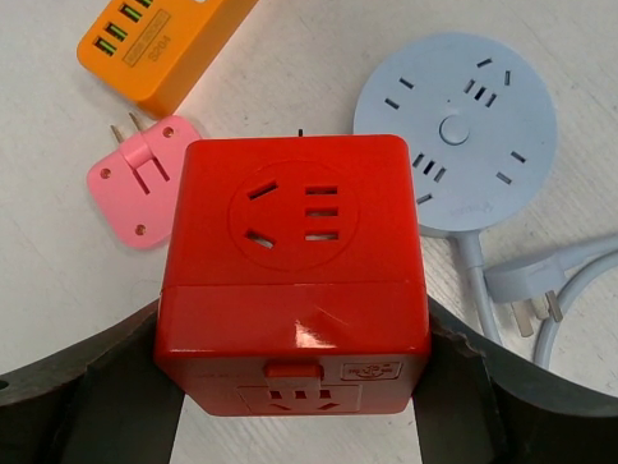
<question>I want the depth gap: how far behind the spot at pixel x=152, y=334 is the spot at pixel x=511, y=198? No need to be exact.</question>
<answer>130 millimeters</answer>
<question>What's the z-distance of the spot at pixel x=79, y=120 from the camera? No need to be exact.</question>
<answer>289 millimeters</answer>
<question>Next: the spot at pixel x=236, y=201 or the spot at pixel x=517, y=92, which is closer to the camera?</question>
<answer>the spot at pixel x=236, y=201</answer>
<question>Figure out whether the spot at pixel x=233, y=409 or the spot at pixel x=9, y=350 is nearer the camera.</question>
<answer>the spot at pixel x=233, y=409</answer>
